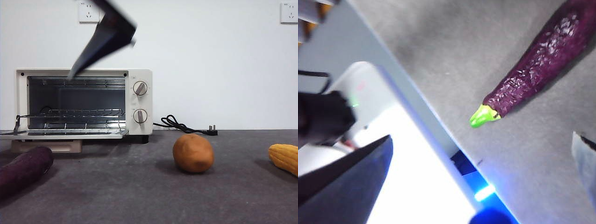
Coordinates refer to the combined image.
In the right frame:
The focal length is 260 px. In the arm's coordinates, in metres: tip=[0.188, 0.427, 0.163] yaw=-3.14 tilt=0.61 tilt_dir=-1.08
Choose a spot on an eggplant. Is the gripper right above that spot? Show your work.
Eggplant: pixel (546, 54)
Going straight down, the gripper lands at: (529, 137)
Error right in the picture ≈ 0.022 m
Error up in the picture ≈ 0.077 m
Picture right, in the arm's axes = (cos(yaw), sin(yaw)) = (cos(-3.14), sin(-3.14)) = (-1.000, -0.002)
Picture up, in the arm's axes = (-sin(yaw), cos(yaw)) = (0.002, -1.000)
Move = error right · picture right + error up · picture up = 0.022 · (-1.000, -0.002) + 0.077 · (0.002, -1.000) = (-0.022, -0.077) m
New position = tip + move = (0.188, 0.427) + (-0.022, -0.077) = (0.166, 0.350) m
Length of the move = √((-0.022)² + (-0.077)²) = 0.080 m
Lined up (within 0.02 m)? 0.080 ≥ 0.02, so no
